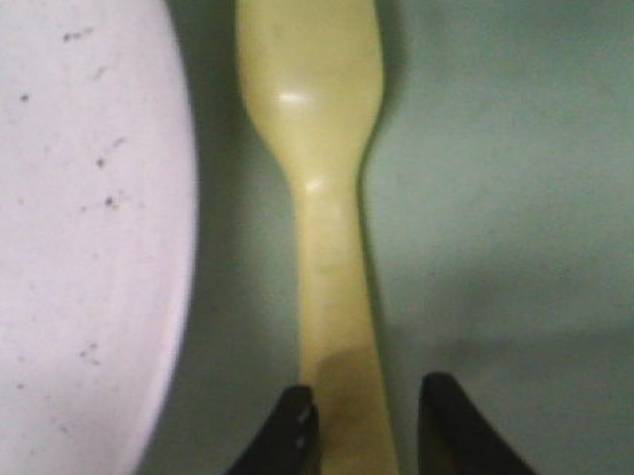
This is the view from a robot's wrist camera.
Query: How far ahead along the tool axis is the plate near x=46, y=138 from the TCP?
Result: Approximately 3.2cm.
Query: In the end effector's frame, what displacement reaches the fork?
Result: Left by 1.2cm, up by 5.6cm and forward by 3.1cm.
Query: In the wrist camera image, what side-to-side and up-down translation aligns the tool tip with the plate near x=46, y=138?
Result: Left by 6.1cm and up by 4.1cm.
